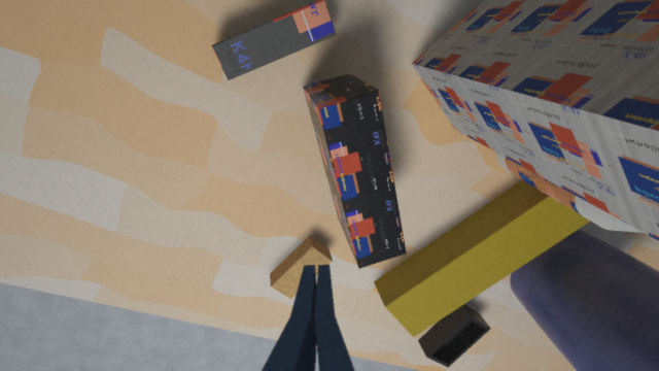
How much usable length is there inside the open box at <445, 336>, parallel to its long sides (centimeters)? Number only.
6.7

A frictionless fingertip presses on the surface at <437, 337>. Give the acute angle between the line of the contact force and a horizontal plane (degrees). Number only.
1

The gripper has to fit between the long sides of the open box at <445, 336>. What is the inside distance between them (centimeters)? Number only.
3.4

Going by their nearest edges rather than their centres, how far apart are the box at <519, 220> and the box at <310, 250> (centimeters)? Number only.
7.3

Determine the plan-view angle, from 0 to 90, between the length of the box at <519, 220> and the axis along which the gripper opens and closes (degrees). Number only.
33

